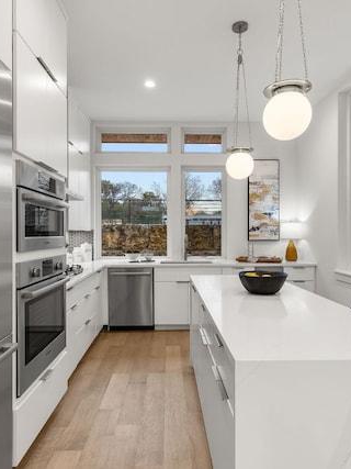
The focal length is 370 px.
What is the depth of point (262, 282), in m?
2.37
